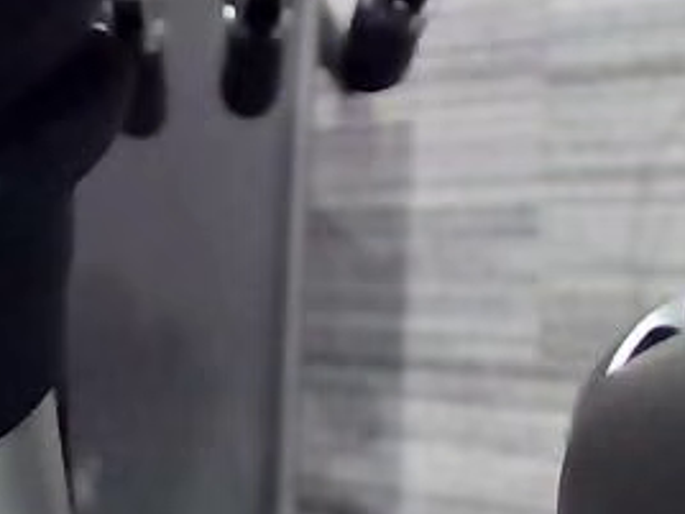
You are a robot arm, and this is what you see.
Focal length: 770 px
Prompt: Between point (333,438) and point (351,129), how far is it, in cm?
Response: 25.0 cm

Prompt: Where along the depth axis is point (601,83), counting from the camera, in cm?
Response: 60.2 cm

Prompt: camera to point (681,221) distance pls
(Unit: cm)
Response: 58.1 cm

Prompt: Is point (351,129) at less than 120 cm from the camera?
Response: yes

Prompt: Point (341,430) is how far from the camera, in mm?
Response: 644 mm

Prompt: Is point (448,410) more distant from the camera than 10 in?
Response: yes

